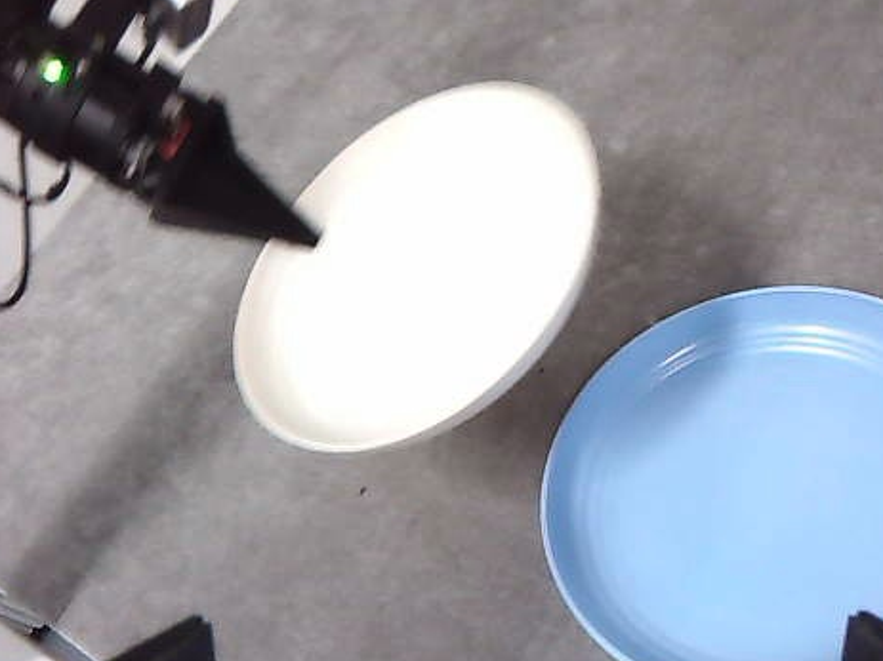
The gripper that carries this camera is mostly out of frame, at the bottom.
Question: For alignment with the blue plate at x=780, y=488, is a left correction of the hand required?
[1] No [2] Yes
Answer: 1

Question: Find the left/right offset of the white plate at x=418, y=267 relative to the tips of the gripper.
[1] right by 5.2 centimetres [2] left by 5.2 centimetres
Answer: 2

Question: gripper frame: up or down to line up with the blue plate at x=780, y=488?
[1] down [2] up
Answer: 1

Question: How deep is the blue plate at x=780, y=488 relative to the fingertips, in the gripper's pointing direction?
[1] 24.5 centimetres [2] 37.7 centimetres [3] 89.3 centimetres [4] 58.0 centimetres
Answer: 1

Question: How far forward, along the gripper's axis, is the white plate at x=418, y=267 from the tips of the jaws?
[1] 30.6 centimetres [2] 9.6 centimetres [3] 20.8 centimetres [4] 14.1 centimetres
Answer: 1

